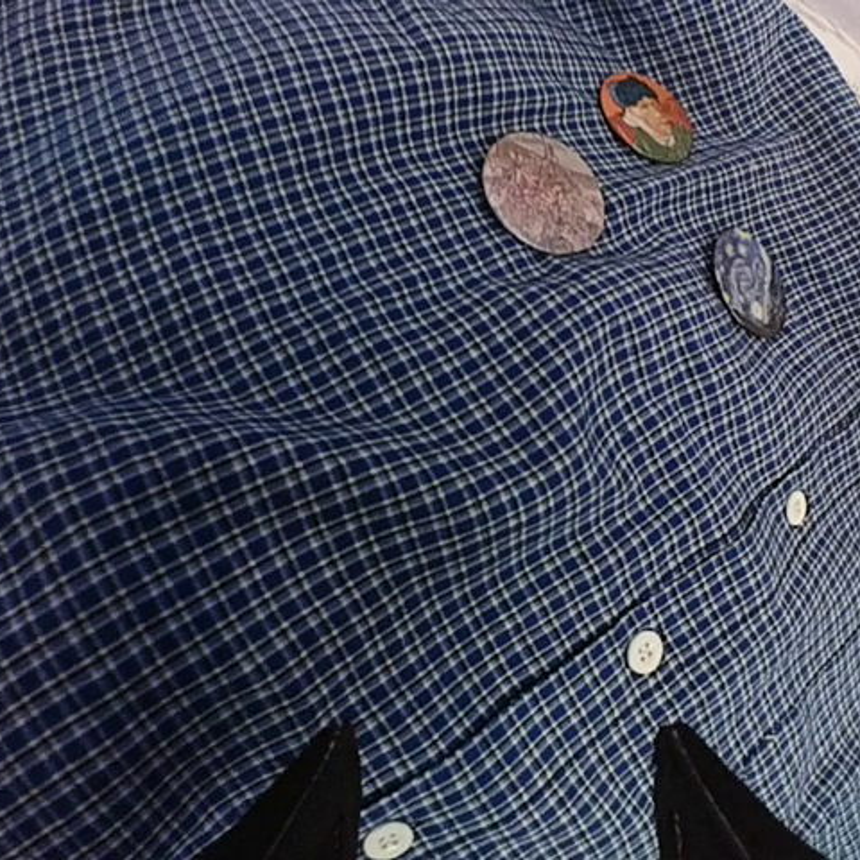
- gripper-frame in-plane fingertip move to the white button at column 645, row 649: right by 4.0 centimetres; down by 3.5 centimetres
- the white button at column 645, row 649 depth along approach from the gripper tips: 6.2 centimetres
